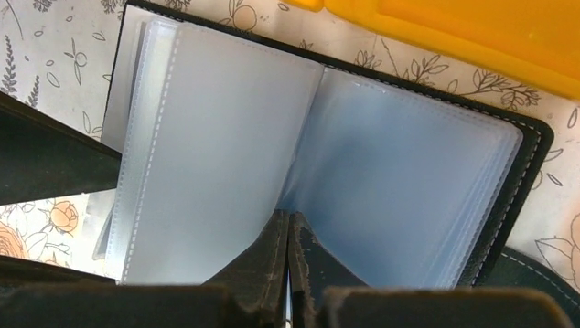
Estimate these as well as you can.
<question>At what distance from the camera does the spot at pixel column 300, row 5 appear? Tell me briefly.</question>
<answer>Around 11.9 cm.</answer>
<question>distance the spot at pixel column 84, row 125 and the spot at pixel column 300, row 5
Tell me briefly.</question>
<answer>About 12.8 cm, straight-line.</answer>
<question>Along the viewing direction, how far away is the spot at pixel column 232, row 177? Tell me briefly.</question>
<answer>I'd estimate 13.7 cm.</answer>
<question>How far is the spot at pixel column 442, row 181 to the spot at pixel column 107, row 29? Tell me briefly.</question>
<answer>I'd say 15.6 cm.</answer>
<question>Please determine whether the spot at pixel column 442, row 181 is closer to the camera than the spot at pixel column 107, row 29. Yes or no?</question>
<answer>yes</answer>
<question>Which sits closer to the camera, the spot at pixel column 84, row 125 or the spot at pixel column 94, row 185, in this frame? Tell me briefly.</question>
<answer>It's the spot at pixel column 94, row 185.</answer>
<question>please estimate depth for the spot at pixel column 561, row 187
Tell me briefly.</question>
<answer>12.4 cm.</answer>
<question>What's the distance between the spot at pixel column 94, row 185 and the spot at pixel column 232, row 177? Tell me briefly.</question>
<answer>roughly 5.2 cm</answer>
